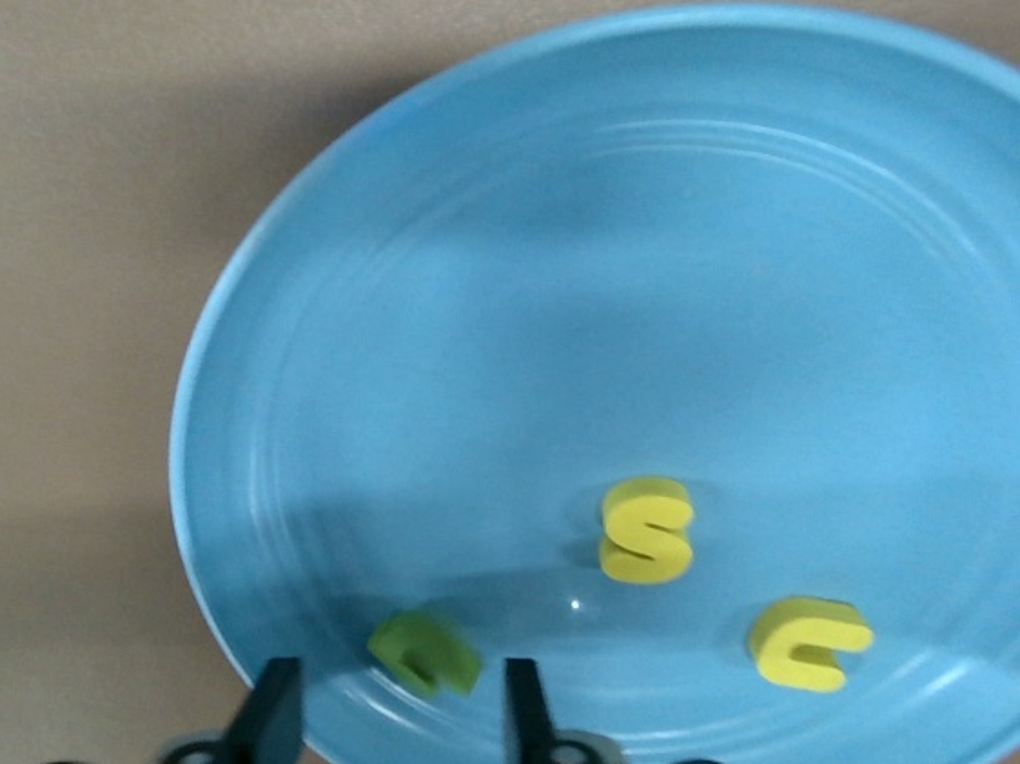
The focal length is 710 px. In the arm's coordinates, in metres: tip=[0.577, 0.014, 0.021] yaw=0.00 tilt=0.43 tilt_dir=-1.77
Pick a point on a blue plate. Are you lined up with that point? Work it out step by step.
Blue plate: at (766, 260)
Spot straight below the gripper: (405, 666)
Offset right in the image ≈ 0.069 m
Offset up in the image ≈ 0.098 m
Image right, in the arm's axes = (cos(yaw), sin(yaw)) = (cos(0.00), sin(0.00)) = (1.000, 0.000)
Image up, in the arm's axes = (-sin(yaw), cos(yaw)) = (0.000, 1.000)
Move = offset right × image right + offset up × image up = 0.069 × (1.000, 0.000) + 0.098 × (0.000, 1.000) = (0.069, 0.098) m
New position = tip + move = (0.577, 0.014) + (0.069, 0.098) = (0.646, 0.112) m
Distance to move = √(0.069² + 0.098²) = 0.120 m
Lined up (within 0.02 m)? 0.120 ≥ 0.02, so no
